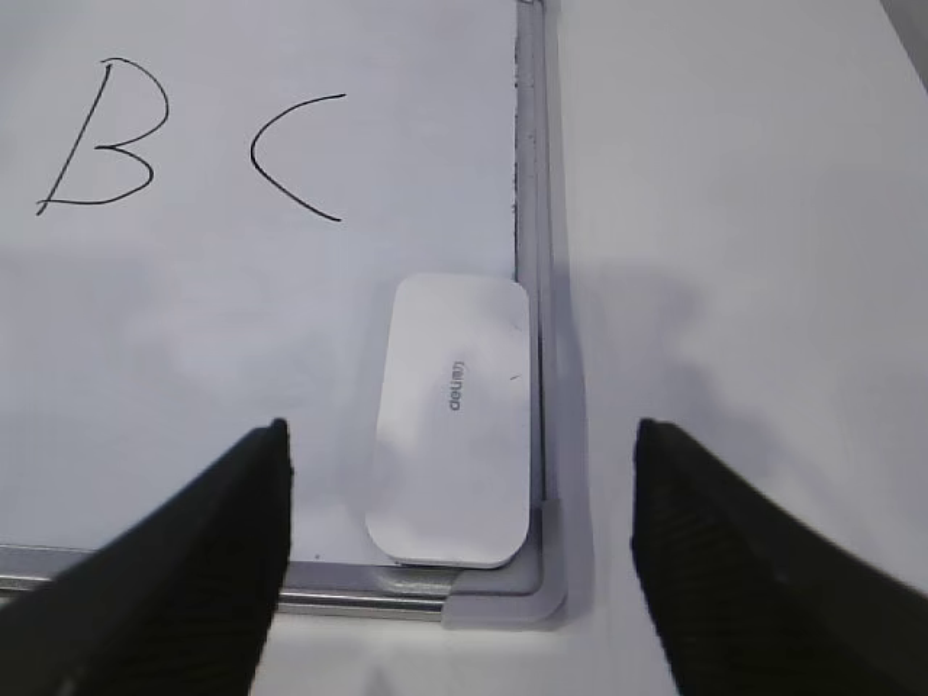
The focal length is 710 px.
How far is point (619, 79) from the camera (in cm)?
47.0
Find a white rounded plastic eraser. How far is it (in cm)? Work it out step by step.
Position in the image: (450, 422)
Opposite edges: (377, 414), (529, 425)
Size in pixels = sqrt((529 - 377)^2 + (425 - 414)^2) = 152 px
Actual size: about 6.1 cm
Depth = focal length * actual size / size in pixels = 710 * 6.1 / 152 = 28.5 cm
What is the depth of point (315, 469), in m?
0.305
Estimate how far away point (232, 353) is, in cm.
33.6
